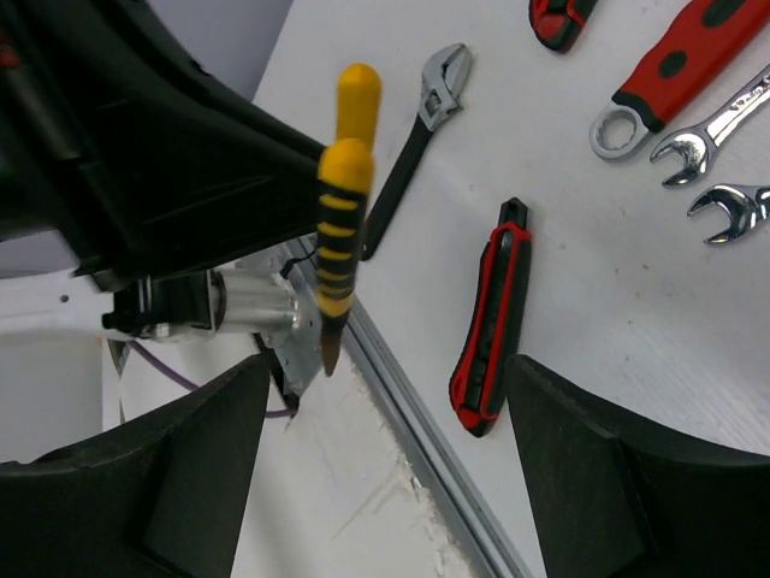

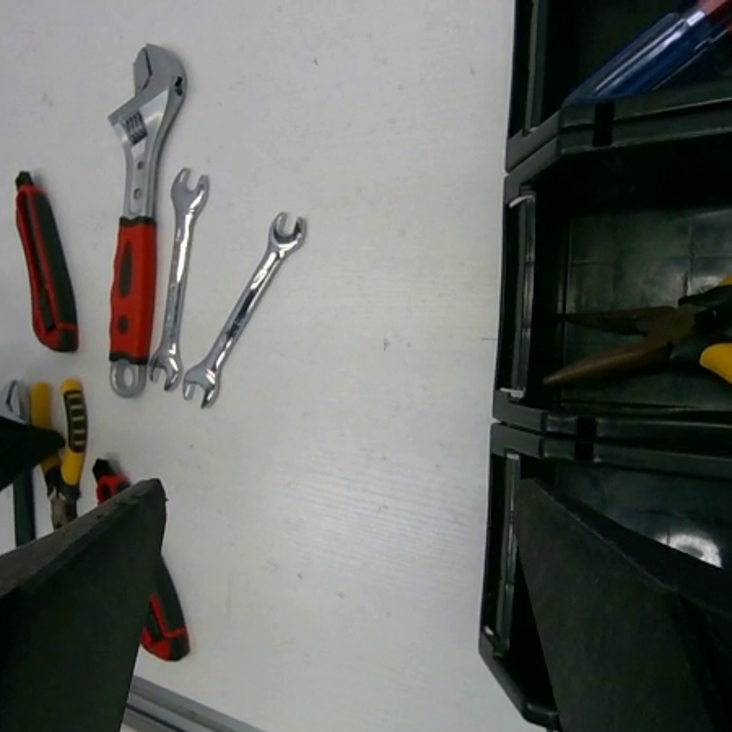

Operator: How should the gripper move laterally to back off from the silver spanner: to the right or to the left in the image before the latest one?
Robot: left
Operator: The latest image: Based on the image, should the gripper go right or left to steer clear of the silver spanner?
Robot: right
